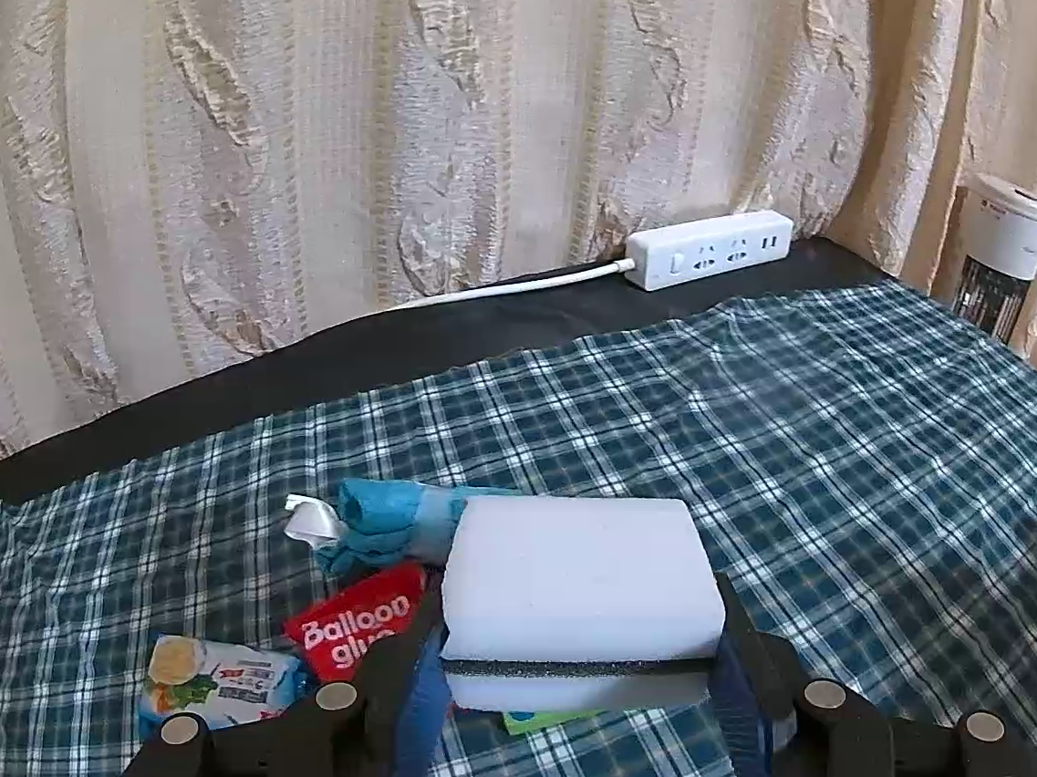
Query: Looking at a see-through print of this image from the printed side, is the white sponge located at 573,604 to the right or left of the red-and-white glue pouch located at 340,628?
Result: right
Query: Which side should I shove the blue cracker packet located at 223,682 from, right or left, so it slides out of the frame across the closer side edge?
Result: right
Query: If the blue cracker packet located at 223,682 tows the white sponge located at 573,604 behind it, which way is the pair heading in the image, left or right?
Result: left
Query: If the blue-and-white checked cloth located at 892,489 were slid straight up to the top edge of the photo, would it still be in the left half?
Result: no
